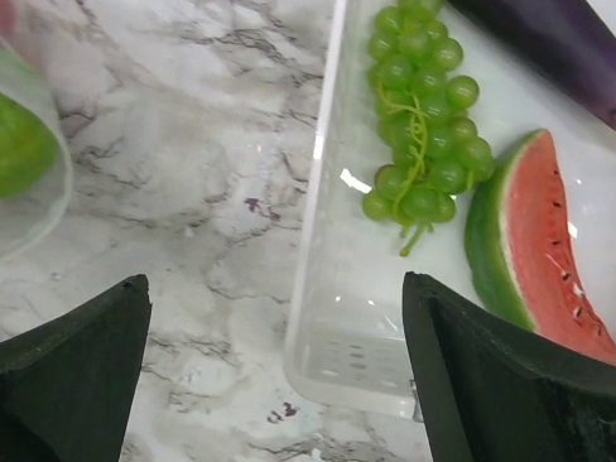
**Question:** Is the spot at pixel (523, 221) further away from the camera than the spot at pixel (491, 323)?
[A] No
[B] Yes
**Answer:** B

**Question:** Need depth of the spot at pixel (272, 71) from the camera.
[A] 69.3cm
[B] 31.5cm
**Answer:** B

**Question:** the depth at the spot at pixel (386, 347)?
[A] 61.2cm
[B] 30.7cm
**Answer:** B

